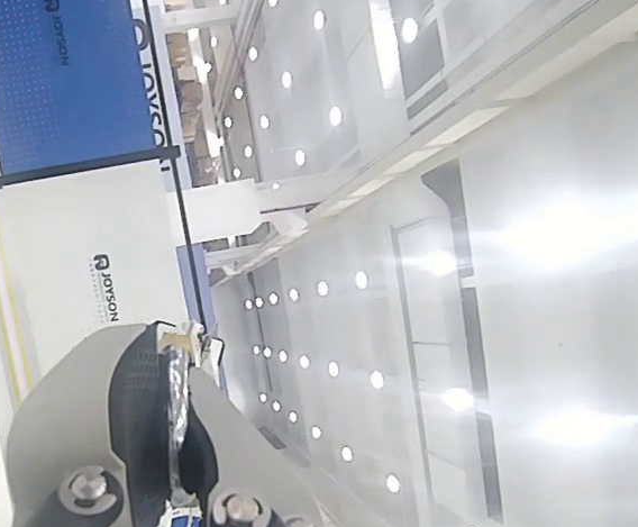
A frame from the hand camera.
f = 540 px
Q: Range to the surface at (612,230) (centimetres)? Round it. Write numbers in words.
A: Four hundred thirty-three centimetres
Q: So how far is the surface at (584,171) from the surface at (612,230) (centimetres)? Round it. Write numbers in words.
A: Fifty centimetres
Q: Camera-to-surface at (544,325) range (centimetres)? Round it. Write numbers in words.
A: Four hundred eighty-four centimetres
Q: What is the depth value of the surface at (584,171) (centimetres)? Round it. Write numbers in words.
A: Four hundred fifty-five centimetres
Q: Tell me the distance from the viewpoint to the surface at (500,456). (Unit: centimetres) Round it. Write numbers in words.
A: Five hundred twenty-one centimetres
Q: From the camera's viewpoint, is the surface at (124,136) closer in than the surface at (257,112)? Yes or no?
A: Yes
